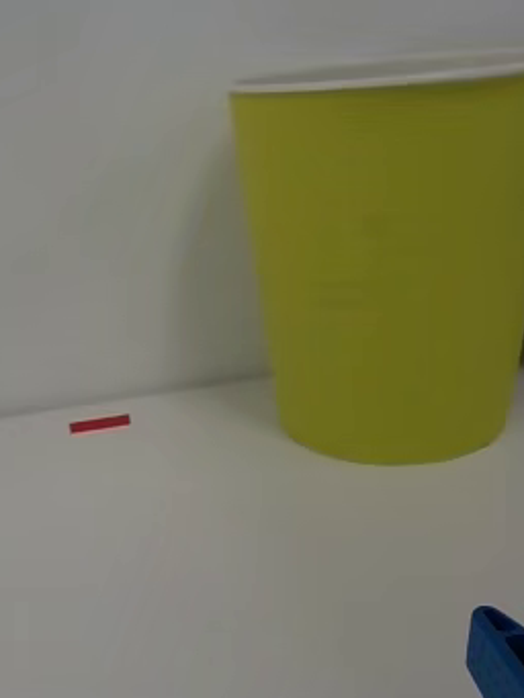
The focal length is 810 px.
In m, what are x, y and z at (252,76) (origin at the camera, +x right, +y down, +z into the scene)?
(-0.007, -0.186, 0.569)

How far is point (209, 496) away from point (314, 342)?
11.2cm

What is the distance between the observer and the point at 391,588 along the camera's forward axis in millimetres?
396

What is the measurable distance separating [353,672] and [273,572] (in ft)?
0.261

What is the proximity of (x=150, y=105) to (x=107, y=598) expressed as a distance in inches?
13.15

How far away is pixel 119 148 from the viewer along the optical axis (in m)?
0.561

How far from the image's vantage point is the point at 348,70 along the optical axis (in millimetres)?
581

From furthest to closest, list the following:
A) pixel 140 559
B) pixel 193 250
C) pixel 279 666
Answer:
pixel 193 250, pixel 140 559, pixel 279 666

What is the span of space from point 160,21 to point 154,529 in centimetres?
33.0

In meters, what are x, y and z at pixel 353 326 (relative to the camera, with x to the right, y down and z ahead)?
(0.052, -0.012, 0.474)

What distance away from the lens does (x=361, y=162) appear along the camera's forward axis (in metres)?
0.426

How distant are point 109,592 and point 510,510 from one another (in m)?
0.226

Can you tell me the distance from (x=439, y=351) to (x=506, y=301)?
1.95 inches

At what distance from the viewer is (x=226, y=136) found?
57.7cm

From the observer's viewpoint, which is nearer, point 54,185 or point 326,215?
point 326,215

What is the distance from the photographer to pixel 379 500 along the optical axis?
472mm

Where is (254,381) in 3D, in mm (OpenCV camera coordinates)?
(-6, 27, 642)

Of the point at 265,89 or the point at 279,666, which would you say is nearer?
the point at 279,666

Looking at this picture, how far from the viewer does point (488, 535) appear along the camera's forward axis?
0.435 metres

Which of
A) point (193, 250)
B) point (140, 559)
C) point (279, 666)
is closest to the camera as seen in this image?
point (279, 666)

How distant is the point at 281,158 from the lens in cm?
44.5

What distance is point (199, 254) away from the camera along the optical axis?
0.603 meters

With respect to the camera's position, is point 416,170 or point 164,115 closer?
point 416,170
